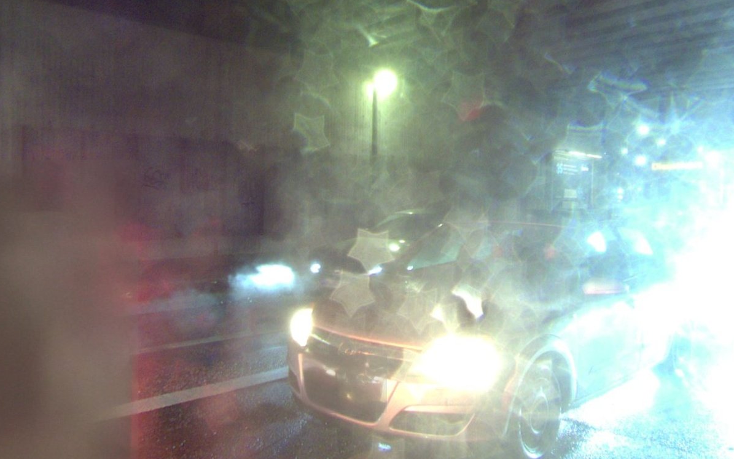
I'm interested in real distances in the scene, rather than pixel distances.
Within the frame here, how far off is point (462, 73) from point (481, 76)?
0.89m

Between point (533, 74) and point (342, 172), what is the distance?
7.82 meters

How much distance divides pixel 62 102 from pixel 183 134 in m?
2.53

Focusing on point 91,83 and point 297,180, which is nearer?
point 91,83

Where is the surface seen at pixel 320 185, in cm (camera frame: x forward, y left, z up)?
(1529, 116, 106)

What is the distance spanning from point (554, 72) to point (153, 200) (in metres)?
13.0

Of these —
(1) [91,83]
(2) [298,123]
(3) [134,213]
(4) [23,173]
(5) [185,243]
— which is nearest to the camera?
(4) [23,173]

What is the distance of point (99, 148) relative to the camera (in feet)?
35.9

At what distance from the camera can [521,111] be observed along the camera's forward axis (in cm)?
2264

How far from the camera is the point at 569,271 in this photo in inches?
164

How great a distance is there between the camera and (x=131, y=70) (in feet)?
37.2

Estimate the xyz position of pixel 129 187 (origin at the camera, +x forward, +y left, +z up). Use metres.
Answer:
(11.44, 4.61, 0.78)

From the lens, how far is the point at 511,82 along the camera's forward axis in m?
20.5

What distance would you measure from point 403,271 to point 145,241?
841cm

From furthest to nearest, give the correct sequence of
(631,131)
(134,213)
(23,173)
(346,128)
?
(631,131) > (346,128) > (134,213) > (23,173)

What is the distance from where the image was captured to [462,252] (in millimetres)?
5667

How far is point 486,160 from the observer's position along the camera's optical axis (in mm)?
20997

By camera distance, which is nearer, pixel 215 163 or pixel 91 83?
pixel 91 83

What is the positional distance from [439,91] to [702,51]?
22.2 ft

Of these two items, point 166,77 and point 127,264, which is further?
point 166,77

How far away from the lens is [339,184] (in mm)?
15735

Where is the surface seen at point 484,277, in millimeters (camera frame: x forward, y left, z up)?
(5547, -1028, -404)

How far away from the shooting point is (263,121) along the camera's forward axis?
13780 millimetres
